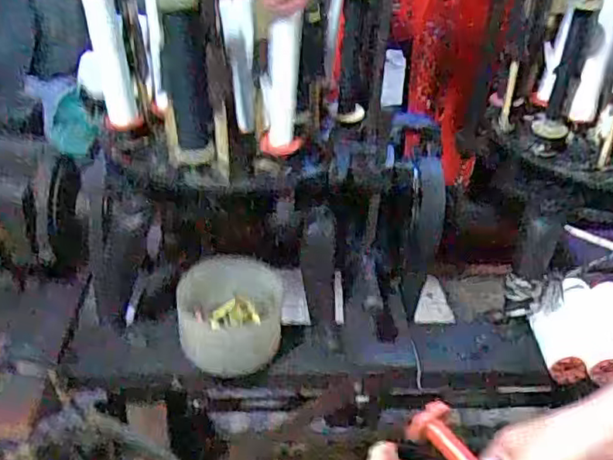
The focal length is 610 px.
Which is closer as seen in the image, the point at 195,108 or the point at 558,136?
the point at 195,108

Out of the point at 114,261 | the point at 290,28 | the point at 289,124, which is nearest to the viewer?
the point at 290,28

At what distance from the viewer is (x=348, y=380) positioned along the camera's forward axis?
28.36 inches

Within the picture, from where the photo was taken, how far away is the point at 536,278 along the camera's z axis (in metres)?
0.735

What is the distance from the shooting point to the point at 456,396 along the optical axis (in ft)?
2.333

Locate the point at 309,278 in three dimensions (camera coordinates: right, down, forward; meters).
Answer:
(0.004, 0.058, 0.729)

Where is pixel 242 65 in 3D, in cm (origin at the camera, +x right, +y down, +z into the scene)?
(-6.4, -16.6, 62.7)

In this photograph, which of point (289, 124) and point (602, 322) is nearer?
point (289, 124)

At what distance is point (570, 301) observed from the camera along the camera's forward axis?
783 millimetres

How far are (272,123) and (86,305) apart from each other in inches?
13.69

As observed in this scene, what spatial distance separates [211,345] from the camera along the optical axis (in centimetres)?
67.0

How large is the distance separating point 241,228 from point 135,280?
0.636ft

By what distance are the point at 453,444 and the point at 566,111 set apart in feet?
1.405

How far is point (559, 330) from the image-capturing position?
78.6cm

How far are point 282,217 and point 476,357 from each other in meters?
0.293

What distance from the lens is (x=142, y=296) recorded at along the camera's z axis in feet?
2.583

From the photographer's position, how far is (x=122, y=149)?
2.281ft

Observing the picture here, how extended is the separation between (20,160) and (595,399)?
0.664m

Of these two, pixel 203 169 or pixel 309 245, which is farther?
pixel 309 245

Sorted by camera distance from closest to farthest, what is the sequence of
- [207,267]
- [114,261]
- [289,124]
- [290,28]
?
[290,28]
[289,124]
[207,267]
[114,261]

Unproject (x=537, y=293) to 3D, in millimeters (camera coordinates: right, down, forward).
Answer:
(283, 77, 735)

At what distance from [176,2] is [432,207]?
368 millimetres

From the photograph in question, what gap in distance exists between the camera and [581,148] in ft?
2.326
